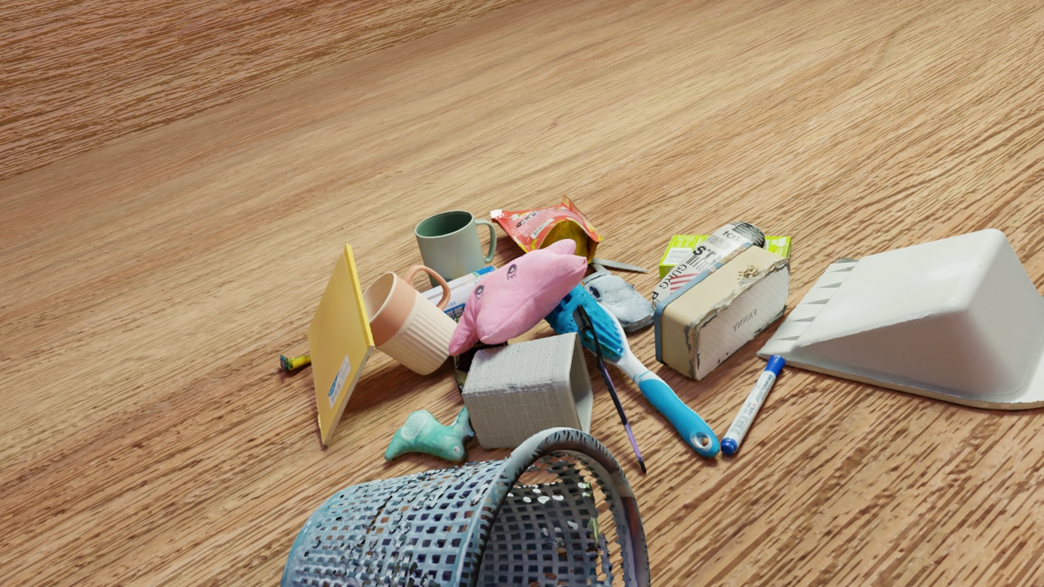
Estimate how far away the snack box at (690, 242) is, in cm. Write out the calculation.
Edge pixels: (660, 259), (791, 239)
Real size: about 17.4 cm
Apparent size = sqrt((791 - 660)^2 + (259 - 239)^2) = 133 px
Focal length: about 750 px
Distance from the camera = focal length * real size / apparent size = 750 * 17.4 / 133 = 98.1 cm
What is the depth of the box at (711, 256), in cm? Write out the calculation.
Edge pixels: (652, 296), (764, 234)
Real size: about 15.6 cm
Apparent size = sqrt((764 - 652)^2 + (296 - 234)^2) = 128 px
Distance from the camera = focal length * real size / apparent size = 750 * 15.6 / 128 = 91.4 cm
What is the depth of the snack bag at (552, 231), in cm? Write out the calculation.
Edge pixels: (491, 219), (601, 236)
Real size: about 16.4 cm
Apparent size = sqrt((601 - 491)^2 + (236 - 219)^2) = 111 px
Distance from the camera = focal length * real size / apparent size = 750 * 16.4 / 111 = 110.8 cm
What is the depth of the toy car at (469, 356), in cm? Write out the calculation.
Edge pixels: (507, 340), (460, 392)
Real size: about 8.3 cm
Apparent size = sqrt((507 - 460)^2 + (392 - 340)^2) = 70 px
Distance from the camera = focal length * real size / apparent size = 750 * 8.3 / 70 = 88.9 cm
